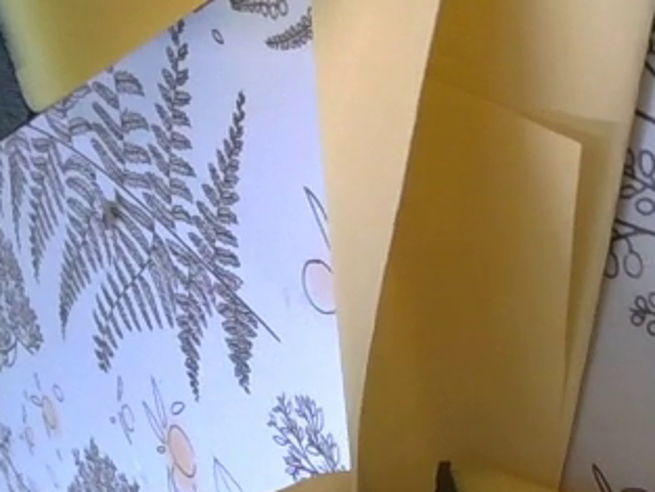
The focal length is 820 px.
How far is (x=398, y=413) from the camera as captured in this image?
0.315ft

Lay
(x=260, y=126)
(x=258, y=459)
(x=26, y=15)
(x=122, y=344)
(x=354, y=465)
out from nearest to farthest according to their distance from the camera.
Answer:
1. (x=26, y=15)
2. (x=354, y=465)
3. (x=260, y=126)
4. (x=258, y=459)
5. (x=122, y=344)

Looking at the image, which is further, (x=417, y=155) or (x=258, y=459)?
(x=258, y=459)

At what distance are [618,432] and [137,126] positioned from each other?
104 mm

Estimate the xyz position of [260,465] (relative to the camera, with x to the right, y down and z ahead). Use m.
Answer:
(-0.011, 0.037, 0.141)

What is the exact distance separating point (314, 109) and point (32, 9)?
4.3 cm

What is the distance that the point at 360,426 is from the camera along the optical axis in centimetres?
9.6

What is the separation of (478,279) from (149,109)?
8.1cm

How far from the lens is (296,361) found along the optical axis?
125 mm

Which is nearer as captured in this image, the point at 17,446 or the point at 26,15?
the point at 26,15

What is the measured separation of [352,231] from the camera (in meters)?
0.102

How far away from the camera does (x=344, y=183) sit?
0.101 m

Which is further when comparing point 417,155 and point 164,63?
point 164,63

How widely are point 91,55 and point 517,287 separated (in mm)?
47

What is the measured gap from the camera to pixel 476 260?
86 millimetres

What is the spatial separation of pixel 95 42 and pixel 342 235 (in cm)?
4.1

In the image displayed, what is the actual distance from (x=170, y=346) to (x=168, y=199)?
1.19 inches

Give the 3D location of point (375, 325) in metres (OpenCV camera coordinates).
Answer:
(0.006, 0.009, 0.098)

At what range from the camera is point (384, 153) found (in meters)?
0.093

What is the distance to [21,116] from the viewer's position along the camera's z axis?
0.250 ft

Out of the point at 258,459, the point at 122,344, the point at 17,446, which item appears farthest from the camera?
the point at 17,446

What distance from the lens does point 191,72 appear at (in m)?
0.132

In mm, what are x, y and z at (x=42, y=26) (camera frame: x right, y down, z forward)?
(-25, -19, 72)
